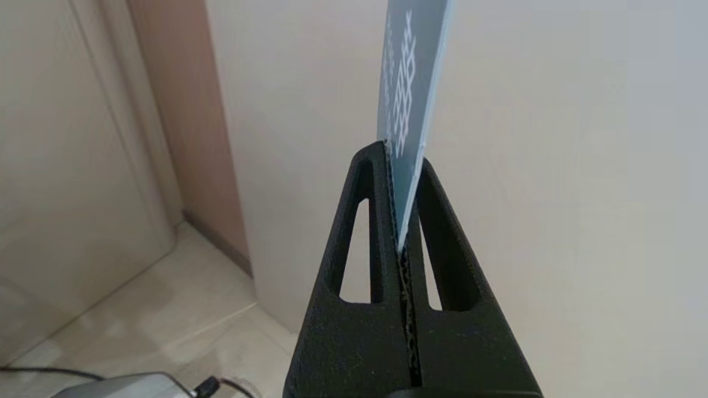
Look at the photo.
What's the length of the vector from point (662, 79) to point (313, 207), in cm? 47.3 centimeters
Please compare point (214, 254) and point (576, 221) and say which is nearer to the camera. Point (576, 221)
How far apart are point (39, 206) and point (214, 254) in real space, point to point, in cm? 40.0 centimeters
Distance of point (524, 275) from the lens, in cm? 50.2 centimeters
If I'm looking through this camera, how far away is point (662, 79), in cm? 31.5 centimeters
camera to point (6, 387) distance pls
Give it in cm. 90.1 centimeters
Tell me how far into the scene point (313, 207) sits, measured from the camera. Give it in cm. 69.8 centimeters
